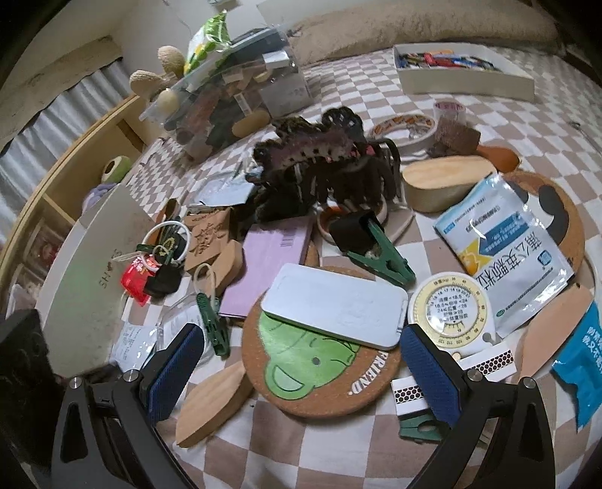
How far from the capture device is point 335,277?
14.0cm

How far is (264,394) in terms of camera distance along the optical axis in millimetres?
111

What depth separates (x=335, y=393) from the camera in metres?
0.104

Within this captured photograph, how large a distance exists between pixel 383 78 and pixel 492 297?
19.57 inches

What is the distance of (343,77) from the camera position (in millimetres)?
443

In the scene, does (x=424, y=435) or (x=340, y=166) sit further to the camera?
(x=340, y=166)

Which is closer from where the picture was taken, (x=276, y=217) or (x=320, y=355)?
(x=320, y=355)

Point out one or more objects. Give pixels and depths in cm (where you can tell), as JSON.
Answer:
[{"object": "round coaster", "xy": [320, 361], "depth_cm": 11.7}, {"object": "wooden shelf", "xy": [75, 158]}, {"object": "checkered blanket", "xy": [338, 443], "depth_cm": 9.8}, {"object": "white container", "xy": [467, 76]}, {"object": "grey tin", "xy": [334, 306], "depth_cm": 12.9}, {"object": "beige pillow", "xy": [414, 34]}]

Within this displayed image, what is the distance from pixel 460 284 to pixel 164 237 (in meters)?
0.371

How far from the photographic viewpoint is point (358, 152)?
15.3 cm

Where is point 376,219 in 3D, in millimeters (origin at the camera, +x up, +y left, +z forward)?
(29, -53, 159)

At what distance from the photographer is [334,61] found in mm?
594

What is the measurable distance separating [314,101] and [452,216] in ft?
1.364

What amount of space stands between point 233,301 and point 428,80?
42.9cm

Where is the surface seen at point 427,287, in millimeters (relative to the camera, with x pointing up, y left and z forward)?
(-17, -74, 123)

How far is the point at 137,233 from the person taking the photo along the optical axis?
31.2 cm

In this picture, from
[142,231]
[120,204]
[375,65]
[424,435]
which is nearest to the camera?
[424,435]

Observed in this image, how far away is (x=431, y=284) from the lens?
123 mm
